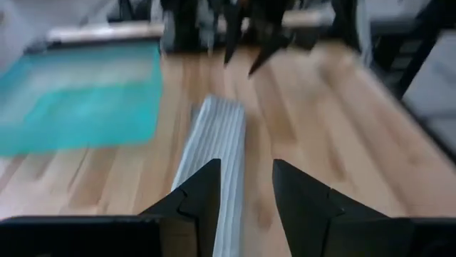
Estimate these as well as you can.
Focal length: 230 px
Query: The strip at x=216, y=135: nearer than 400 mm to the end effector's fingertips? Write 1 for yes and 0 for no.
Result: 1
